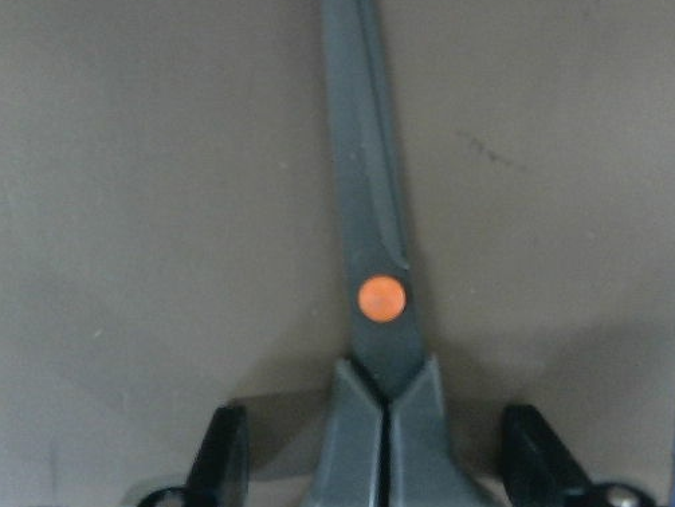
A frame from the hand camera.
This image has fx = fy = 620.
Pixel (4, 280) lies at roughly 142 millimeters from the camera.
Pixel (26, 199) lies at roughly 139 millimeters from the camera.
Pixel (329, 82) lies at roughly 133 millimeters from the camera.
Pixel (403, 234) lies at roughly 138 millimeters from the camera.
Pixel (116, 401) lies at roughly 147 millimeters from the camera.
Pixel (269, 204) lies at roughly 139 millimeters from the camera.
